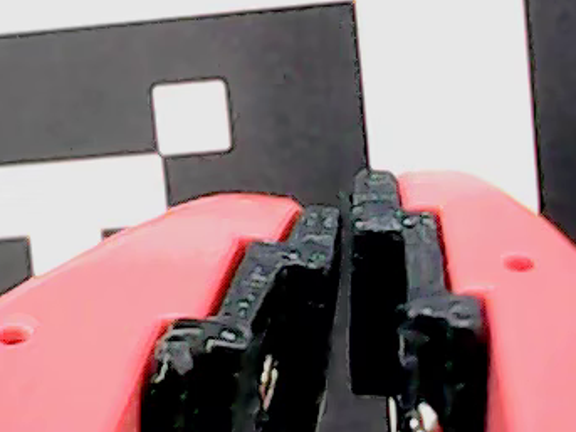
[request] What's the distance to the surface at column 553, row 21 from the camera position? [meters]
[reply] 0.073 m.
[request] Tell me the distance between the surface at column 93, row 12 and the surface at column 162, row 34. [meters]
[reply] 0.005 m.
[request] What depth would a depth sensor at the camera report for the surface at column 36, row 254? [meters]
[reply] 0.079 m.
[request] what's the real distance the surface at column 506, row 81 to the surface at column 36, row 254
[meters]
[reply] 0.035 m.
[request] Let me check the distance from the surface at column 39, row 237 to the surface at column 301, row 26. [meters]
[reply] 0.024 m.
